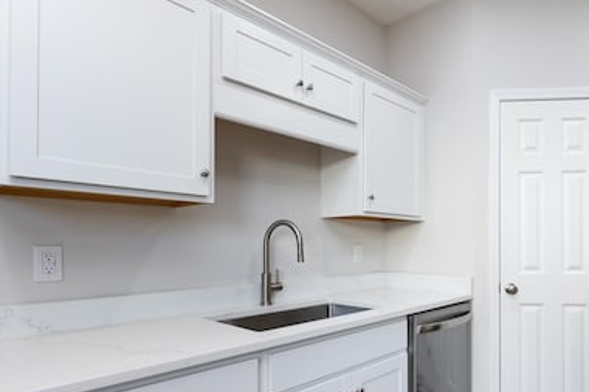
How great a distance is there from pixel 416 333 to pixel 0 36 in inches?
71.6

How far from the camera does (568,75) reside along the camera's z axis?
2.47m

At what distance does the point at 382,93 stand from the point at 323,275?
3.45ft

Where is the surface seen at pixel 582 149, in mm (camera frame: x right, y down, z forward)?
(1648, -267, 2400)

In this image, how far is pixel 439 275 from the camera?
2618 millimetres

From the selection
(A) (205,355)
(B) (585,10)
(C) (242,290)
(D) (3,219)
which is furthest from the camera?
(B) (585,10)

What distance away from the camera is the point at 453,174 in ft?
8.66

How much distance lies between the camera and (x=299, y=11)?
8.52 ft

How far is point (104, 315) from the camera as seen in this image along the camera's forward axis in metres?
1.65

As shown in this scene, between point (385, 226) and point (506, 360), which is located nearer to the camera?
point (506, 360)

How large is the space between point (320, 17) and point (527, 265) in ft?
6.18

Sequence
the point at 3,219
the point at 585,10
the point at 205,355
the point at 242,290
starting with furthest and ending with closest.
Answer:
the point at 585,10 > the point at 242,290 > the point at 3,219 > the point at 205,355

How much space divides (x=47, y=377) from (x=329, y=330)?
2.80 feet

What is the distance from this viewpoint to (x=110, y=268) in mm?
1701

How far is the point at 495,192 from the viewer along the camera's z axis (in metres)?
2.49

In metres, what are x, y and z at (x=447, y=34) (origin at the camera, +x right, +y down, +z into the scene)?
(0.96, -0.99, 2.79)

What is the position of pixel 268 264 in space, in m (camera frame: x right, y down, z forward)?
(-0.11, 0.33, 2.10)

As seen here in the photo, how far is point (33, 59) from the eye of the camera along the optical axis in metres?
1.34

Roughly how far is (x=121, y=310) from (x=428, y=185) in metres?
1.89

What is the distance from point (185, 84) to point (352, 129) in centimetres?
92

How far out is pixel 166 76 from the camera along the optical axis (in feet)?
5.16

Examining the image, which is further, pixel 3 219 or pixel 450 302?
pixel 450 302

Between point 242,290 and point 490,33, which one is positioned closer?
point 242,290
